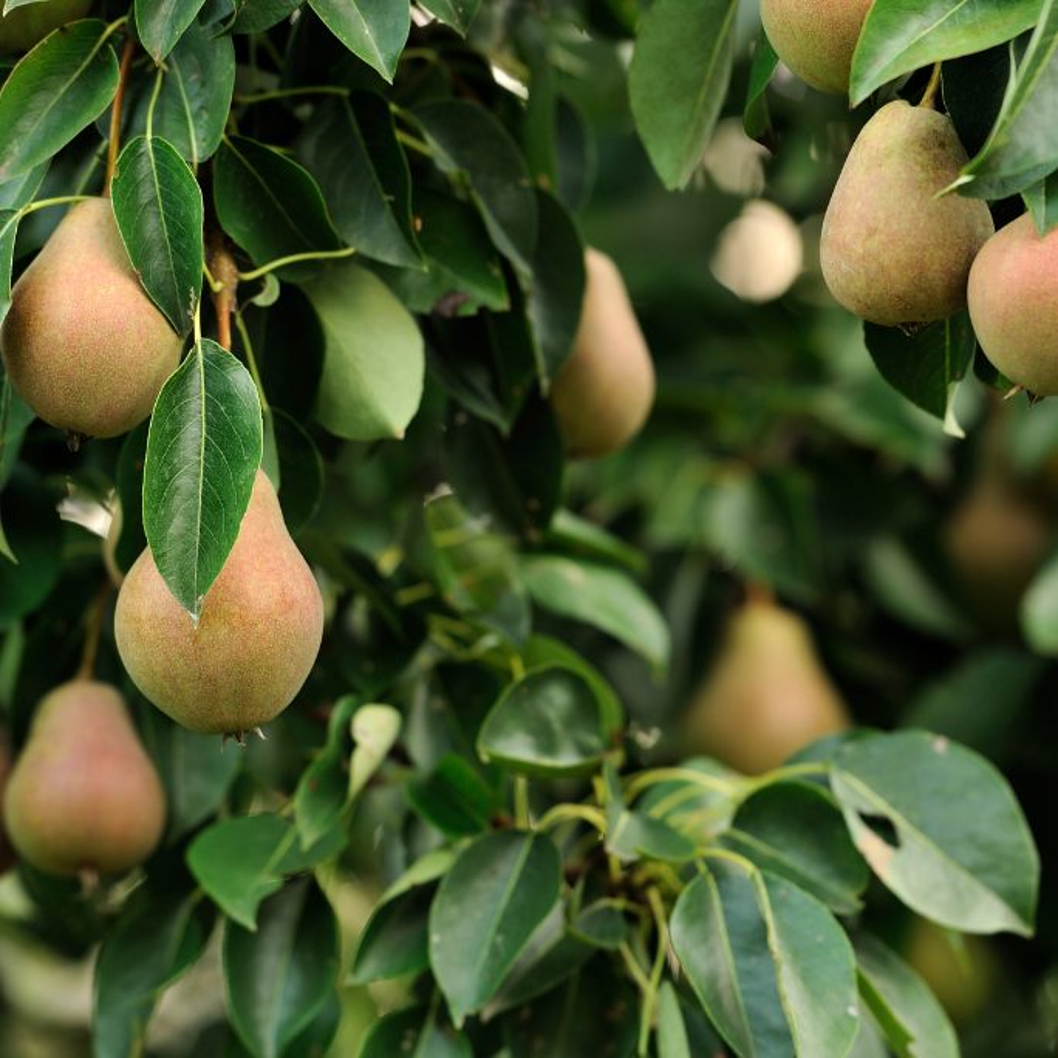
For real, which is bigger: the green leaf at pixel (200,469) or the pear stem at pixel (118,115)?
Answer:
The green leaf
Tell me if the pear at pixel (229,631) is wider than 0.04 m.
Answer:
Yep
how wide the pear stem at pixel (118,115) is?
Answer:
Approximately 0.003 m
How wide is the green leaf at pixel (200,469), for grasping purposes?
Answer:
Approximately 0.033 m
